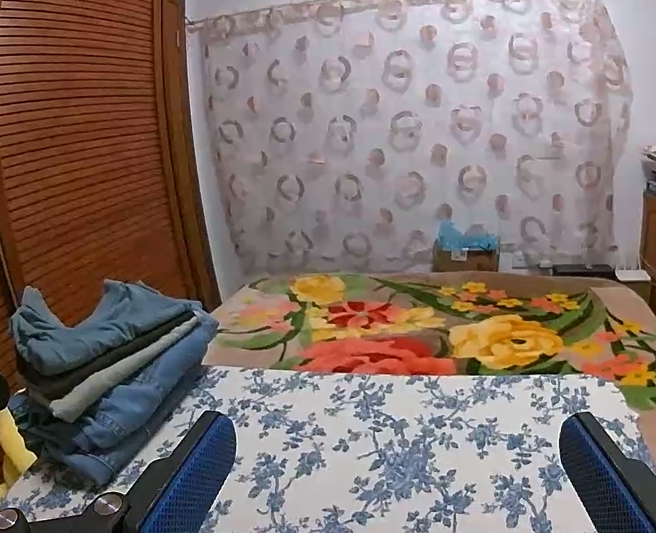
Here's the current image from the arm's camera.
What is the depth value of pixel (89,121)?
~100.4 cm
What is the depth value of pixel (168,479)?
~8.4 cm
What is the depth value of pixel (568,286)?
~131.4 cm
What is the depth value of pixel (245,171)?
~236.0 cm
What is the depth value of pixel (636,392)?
~70.5 cm
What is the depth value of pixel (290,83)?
~214.1 cm
